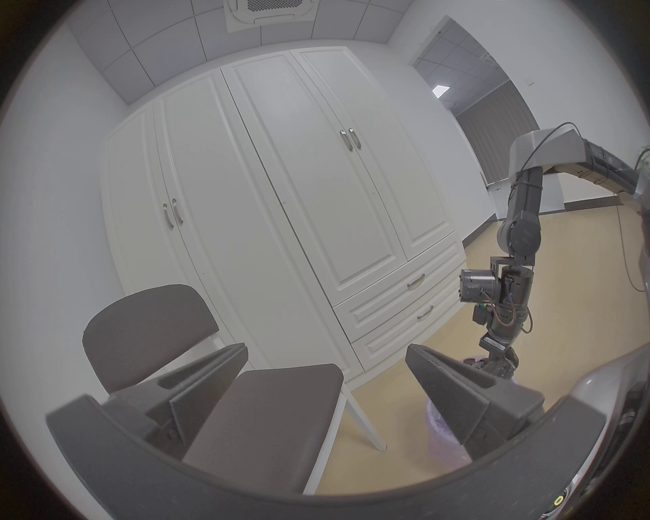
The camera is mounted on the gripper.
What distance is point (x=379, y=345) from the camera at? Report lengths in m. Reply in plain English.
Close to 0.732 meters.
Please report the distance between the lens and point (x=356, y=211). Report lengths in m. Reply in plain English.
About 0.695 meters from the camera.
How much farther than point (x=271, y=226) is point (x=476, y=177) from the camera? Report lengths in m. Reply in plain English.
Point (x=476, y=177) is 1.022 meters farther back.
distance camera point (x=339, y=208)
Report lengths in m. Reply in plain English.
Its depth is about 0.679 meters.
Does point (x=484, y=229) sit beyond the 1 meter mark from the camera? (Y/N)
Y
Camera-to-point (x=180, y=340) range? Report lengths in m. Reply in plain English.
Somewhere near 0.376 meters.
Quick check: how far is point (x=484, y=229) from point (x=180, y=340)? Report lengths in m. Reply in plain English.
I'd say 2.749 meters.
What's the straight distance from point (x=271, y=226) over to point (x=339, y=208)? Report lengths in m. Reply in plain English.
That's roughly 0.274 meters.
